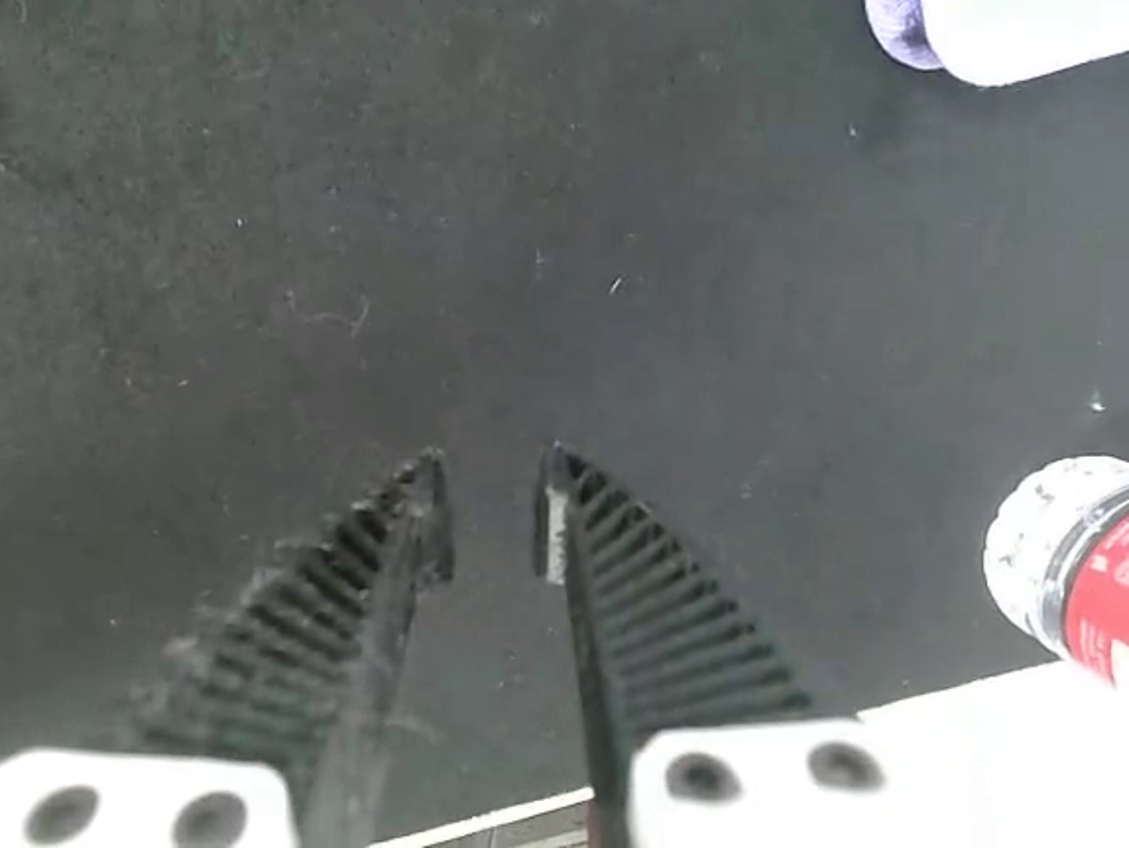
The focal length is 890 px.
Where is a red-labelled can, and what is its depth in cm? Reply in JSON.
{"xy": [1074, 542], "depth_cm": 25.8}
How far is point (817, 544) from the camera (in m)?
0.27
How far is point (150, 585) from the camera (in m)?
0.22
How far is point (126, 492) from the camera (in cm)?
21.5
